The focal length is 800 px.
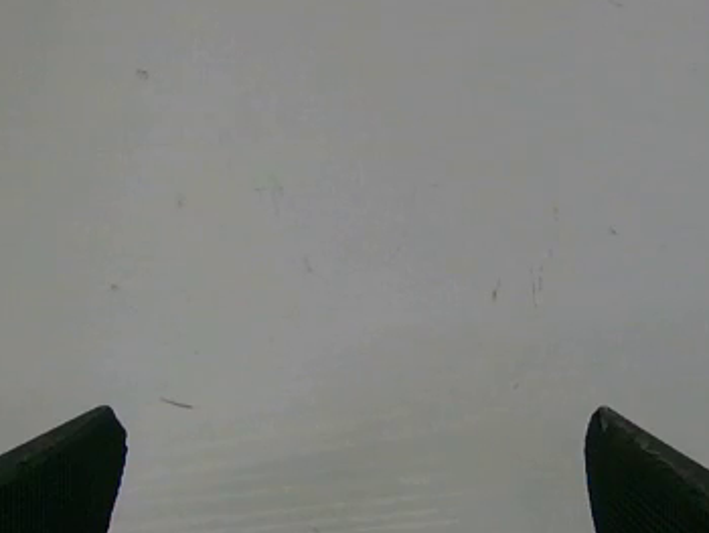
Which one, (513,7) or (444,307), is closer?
(444,307)

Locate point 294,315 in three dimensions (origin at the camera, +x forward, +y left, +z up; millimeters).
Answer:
(273, 20, -17)

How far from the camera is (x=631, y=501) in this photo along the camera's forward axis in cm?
11.4

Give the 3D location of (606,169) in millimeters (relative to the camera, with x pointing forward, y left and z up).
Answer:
(293, -93, 35)

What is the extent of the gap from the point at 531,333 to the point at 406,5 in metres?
0.174

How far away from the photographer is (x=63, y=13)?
38.5 cm

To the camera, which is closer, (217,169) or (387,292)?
(387,292)

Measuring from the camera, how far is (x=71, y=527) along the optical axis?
12.2 cm

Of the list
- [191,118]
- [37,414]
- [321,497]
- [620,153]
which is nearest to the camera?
[321,497]

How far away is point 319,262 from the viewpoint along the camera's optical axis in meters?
0.284

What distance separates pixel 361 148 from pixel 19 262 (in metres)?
0.136

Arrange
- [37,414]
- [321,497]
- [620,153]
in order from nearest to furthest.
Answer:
[321,497] < [37,414] < [620,153]

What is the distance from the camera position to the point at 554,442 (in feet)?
0.772

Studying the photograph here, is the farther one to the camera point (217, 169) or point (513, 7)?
point (513, 7)

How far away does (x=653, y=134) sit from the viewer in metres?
0.299

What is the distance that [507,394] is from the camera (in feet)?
0.809

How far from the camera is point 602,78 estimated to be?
0.319 meters

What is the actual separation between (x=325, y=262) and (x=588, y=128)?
0.374 feet

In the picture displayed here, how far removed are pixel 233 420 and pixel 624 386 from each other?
0.406 feet

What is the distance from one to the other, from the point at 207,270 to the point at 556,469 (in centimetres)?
13.9

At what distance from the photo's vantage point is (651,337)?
251mm

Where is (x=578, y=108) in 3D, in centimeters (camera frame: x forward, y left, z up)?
(31.1, -8.7, 6.1)

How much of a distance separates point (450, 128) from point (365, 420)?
0.412 feet
